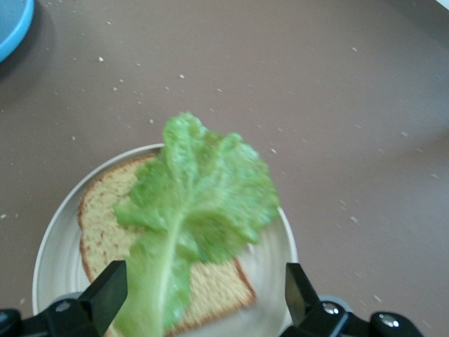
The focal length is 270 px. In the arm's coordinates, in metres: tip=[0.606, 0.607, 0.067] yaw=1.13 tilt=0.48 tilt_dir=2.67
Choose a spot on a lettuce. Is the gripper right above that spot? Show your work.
Lettuce: pixel (203, 199)
Spot straight below the gripper: (210, 269)
Gap right in the image ~ -0.005 m
Gap up in the image ~ 0.048 m
Image right, in the arm's axes = (cos(yaw), sin(yaw)) = (cos(1.13), sin(1.13)) = (0.427, 0.904)
Image up, in the arm's axes = (-sin(yaw), cos(yaw)) = (-0.904, 0.427)
Move = gap right * image right + gap up * image up = -0.005 * (0.427, 0.904) + 0.048 * (-0.904, 0.427) = (-0.046, 0.016) m
Target = tip + move = (0.606, 0.607) + (-0.046, 0.016) = (0.560, 0.623) m
Distance to move = sqrt((-0.046)**2 + 0.016**2) = 0.049 m
Lined up (within 0.02 m)? 0.049 >= 0.02, so no
